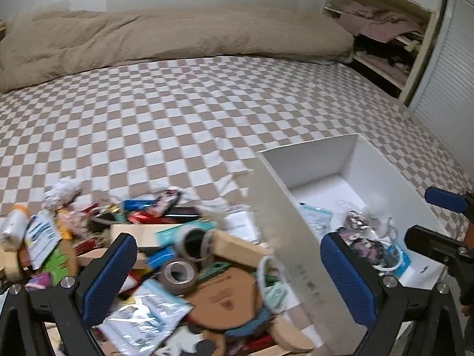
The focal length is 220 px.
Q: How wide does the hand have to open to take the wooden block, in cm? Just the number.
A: 3
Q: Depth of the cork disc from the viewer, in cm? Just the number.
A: 23
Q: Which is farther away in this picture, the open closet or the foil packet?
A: open closet
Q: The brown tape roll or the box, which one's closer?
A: brown tape roll
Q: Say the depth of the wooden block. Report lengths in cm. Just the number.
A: 27
